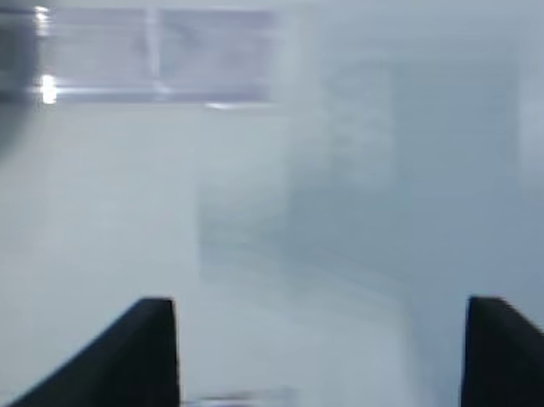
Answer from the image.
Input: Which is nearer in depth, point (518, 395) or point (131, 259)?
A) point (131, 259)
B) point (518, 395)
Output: B
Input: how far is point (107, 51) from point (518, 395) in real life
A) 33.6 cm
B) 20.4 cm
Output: B
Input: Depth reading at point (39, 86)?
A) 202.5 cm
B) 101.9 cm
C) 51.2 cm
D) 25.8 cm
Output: D
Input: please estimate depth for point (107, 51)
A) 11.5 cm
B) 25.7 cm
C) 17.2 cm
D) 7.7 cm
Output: B
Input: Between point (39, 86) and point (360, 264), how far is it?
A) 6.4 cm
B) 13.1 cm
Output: B
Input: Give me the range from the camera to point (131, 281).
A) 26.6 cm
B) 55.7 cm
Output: A
